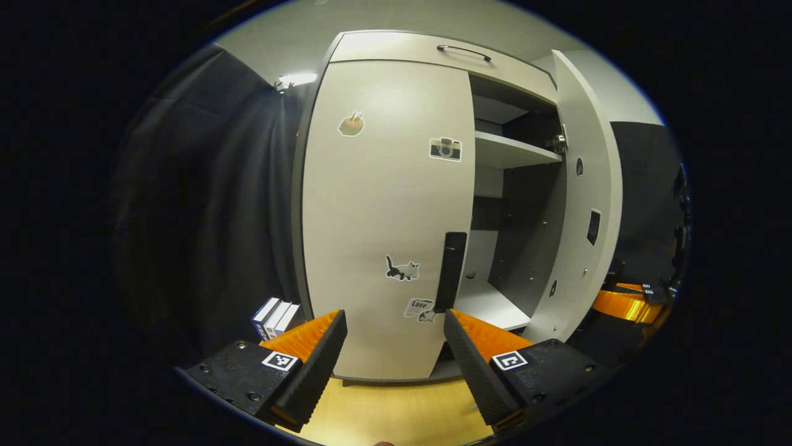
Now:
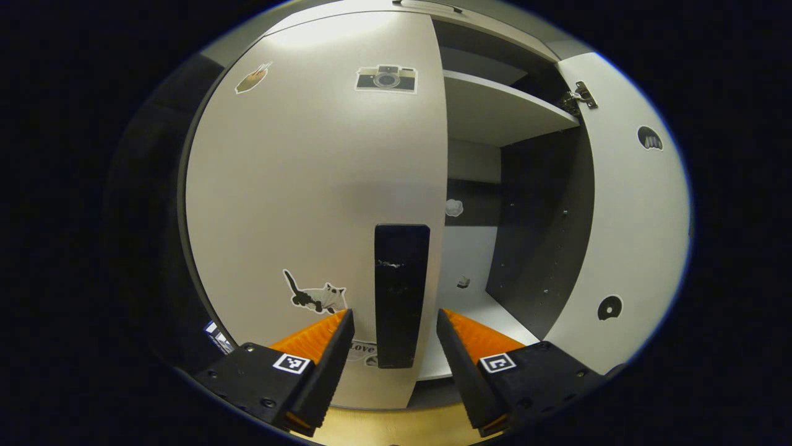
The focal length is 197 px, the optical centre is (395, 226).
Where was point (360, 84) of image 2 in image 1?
[432, 152]
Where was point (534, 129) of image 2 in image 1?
[529, 161]
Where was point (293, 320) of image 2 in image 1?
[380, 286]
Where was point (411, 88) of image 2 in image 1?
[458, 157]
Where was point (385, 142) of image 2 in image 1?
[445, 190]
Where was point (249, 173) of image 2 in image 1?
[365, 198]
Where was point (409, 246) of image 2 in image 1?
[458, 240]
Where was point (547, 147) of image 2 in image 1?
[537, 175]
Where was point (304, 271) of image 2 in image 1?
[397, 254]
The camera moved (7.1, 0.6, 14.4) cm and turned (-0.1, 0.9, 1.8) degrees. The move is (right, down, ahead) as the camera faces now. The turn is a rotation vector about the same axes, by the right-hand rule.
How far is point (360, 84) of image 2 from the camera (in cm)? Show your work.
In image 1: (432, 152)
Lens distortion: too large to triangulate
Depth ≈ 11.6 cm
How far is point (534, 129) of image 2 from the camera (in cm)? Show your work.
In image 1: (529, 161)
Lens distortion: too large to triangulate
Depth ≈ 25.0 cm
